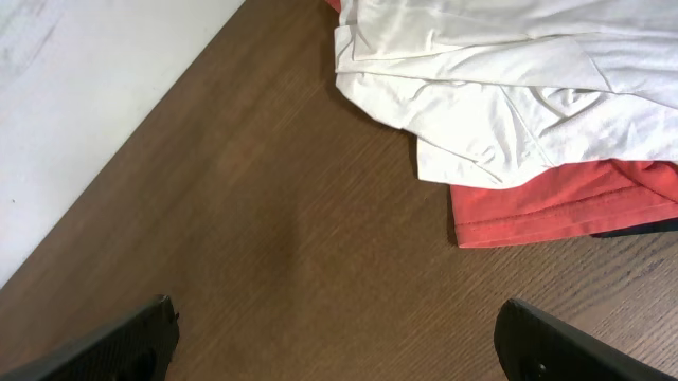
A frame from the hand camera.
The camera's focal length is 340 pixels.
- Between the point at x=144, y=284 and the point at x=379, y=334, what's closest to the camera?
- It looks like the point at x=379, y=334 is nearer.
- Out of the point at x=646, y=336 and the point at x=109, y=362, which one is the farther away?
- That's the point at x=646, y=336.
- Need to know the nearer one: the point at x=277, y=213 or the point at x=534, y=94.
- The nearer one is the point at x=534, y=94.
